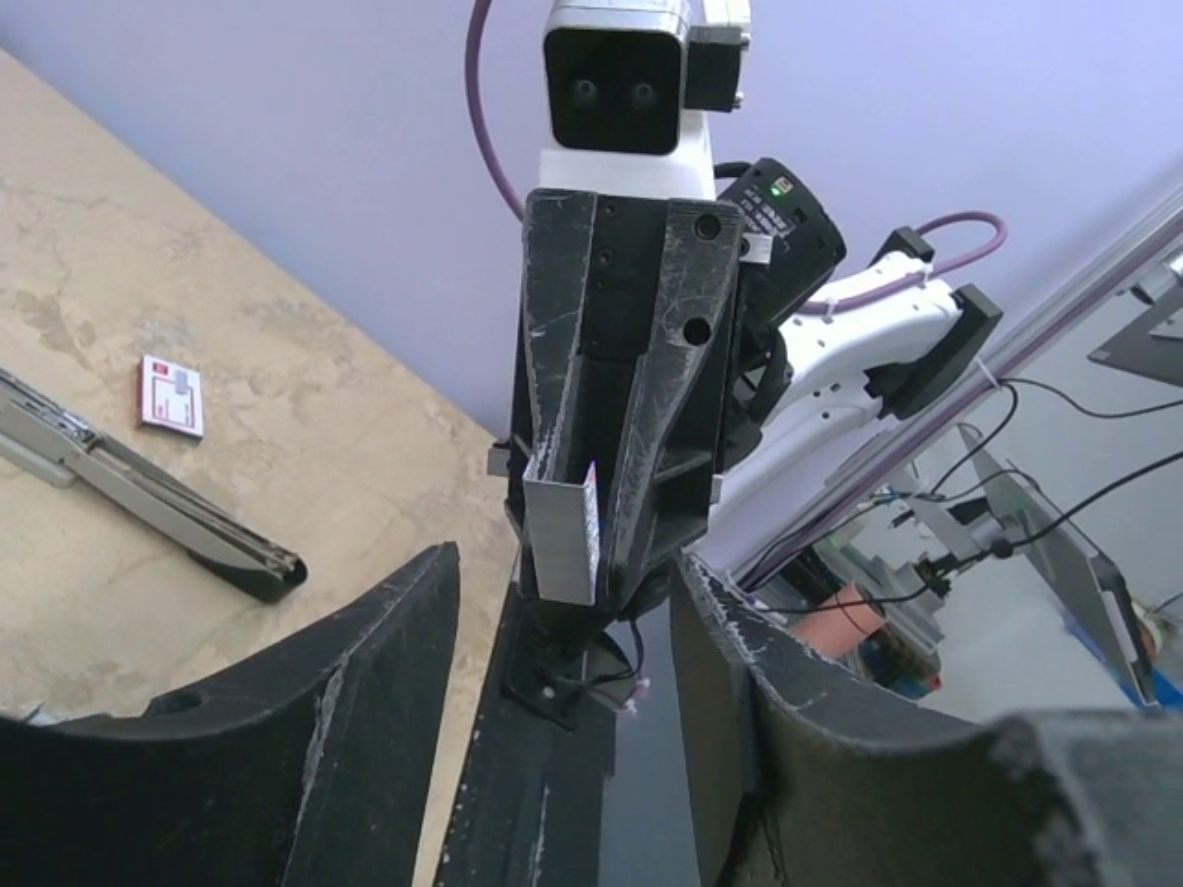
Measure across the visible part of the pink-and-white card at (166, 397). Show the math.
Actual size ≈ 4.1 cm
Endpoints: (139, 397), (202, 397)
Apparent size = 202 - 139 = 63 px
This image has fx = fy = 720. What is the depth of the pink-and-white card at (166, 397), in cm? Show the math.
Distance from the camera = focal length · actual size / apparent size = 720 · 4.1 / 63 = 46.9 cm
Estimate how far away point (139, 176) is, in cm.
68.1
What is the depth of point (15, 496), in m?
0.383
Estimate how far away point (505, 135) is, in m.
0.724
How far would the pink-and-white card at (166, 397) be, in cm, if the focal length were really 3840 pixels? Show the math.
Distance from the camera = focal length · actual size / apparent size = 3840 · 4.1 / 63 = 249.9 cm
